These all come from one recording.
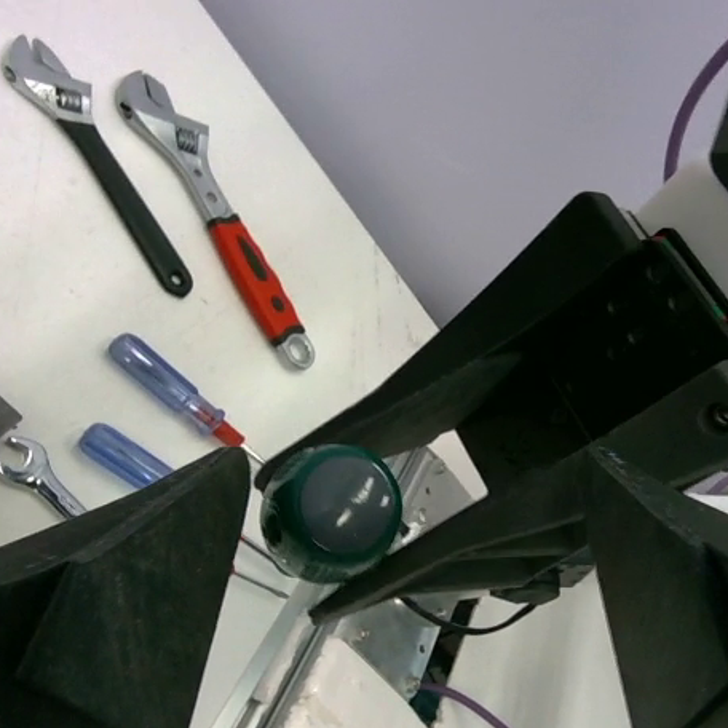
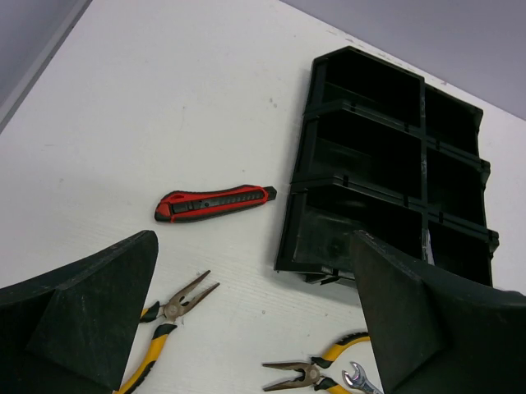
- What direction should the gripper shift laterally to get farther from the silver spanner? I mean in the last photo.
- left
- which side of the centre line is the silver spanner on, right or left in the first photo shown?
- left
